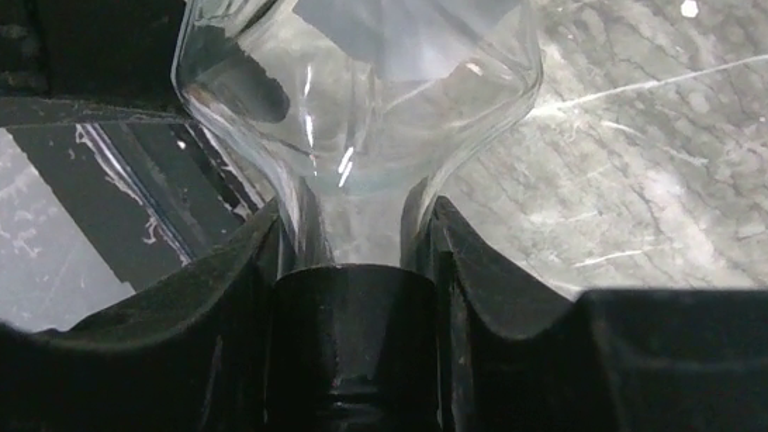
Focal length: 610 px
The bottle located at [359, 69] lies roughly 2.0 in from the fingertips.
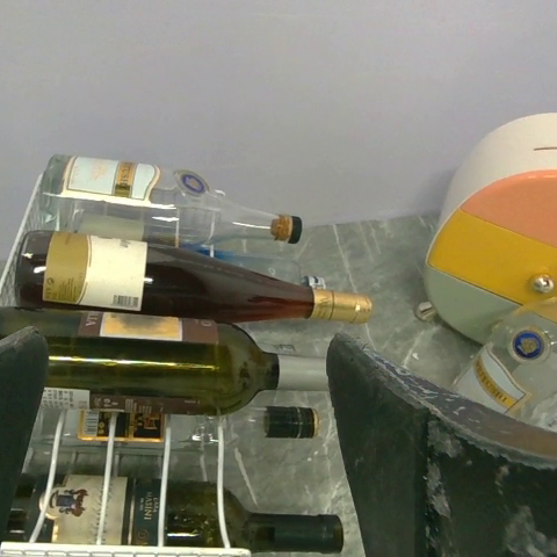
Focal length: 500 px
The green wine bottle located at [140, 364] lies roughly 8.6 in from the fingertips.
